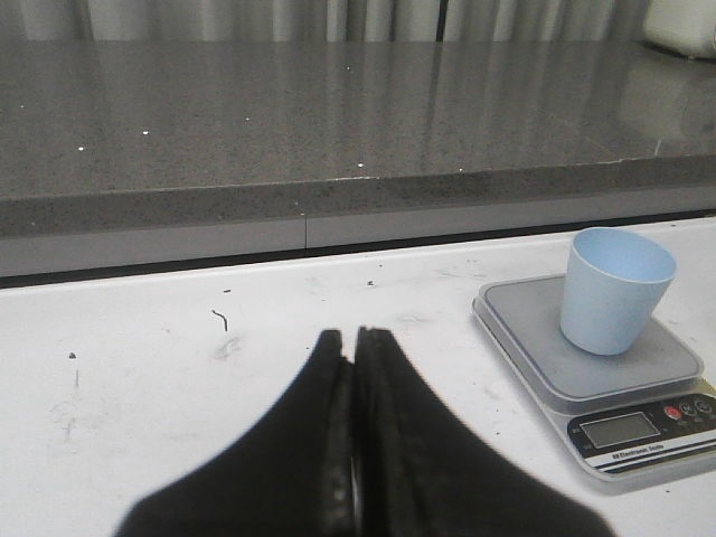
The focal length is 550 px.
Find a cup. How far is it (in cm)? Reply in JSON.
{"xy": [620, 263], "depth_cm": 44.1}
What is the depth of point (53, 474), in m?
0.372
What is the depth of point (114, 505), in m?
0.355
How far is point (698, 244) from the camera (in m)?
0.675
